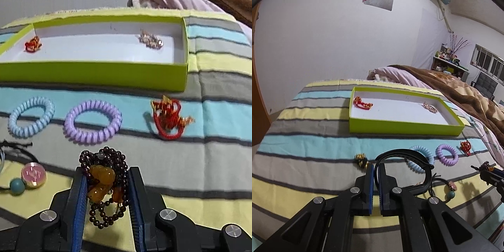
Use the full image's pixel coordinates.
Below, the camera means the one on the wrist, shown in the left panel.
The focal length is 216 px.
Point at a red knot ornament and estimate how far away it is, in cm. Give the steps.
Location: (168, 118)
Endpoints: (163, 96), (180, 137)
Size in pixels = √((180 - 163)² + (137 - 96)²) = 44 px
Real size ≈ 3.9 cm
Depth = focal length × real size / size in pixels = 216 × 3.9 / 44 = 19.1 cm
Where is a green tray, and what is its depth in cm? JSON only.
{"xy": [86, 75], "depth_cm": 24.0}
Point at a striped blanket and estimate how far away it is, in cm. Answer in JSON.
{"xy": [230, 151], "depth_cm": 15.9}
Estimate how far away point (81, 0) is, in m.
1.234
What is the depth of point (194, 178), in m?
0.150
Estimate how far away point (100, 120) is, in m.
0.209
